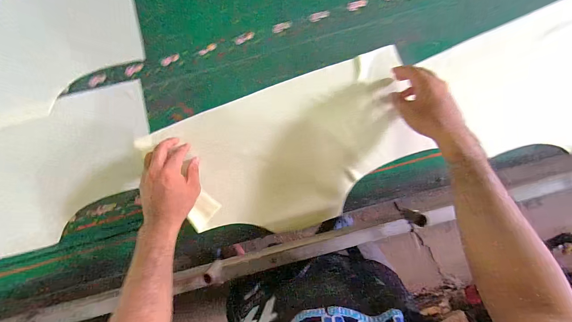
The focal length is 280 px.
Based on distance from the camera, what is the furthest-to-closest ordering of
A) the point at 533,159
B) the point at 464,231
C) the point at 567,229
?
1. the point at 567,229
2. the point at 533,159
3. the point at 464,231

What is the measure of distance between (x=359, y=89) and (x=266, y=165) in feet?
0.744

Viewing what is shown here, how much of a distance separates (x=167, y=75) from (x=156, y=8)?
0.124 metres

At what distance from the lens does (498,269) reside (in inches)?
13.88

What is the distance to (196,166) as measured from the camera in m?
0.513

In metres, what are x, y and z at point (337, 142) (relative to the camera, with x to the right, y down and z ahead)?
(0.098, -0.035, 0.520)

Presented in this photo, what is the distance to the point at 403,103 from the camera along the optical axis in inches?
18.27

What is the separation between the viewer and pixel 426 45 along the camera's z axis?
20.86 inches

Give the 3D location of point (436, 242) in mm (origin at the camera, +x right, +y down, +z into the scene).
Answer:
(336, 182, 614)

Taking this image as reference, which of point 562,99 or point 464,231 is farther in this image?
point 562,99

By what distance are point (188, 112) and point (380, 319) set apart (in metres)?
0.472

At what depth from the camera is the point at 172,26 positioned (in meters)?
0.540

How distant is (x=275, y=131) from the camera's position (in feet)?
1.727

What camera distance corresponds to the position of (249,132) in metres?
0.532

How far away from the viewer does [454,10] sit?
51.8 cm

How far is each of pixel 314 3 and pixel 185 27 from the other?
0.257m

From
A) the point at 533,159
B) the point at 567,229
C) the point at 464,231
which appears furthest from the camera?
the point at 567,229

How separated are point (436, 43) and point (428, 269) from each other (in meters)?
0.480

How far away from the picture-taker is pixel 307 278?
1.880 ft

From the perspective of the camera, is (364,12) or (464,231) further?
(364,12)

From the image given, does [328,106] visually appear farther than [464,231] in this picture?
Yes

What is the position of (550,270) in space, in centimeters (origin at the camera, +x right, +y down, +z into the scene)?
(31.2, 12.9, 32.4)

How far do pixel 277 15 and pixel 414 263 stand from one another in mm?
624
